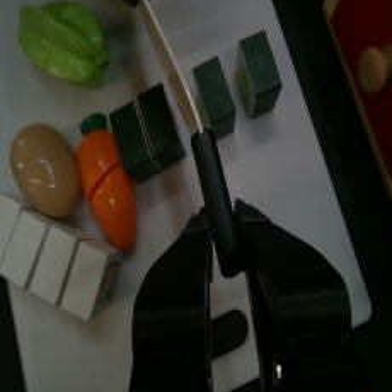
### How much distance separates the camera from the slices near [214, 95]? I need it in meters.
0.21

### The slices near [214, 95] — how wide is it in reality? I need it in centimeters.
2

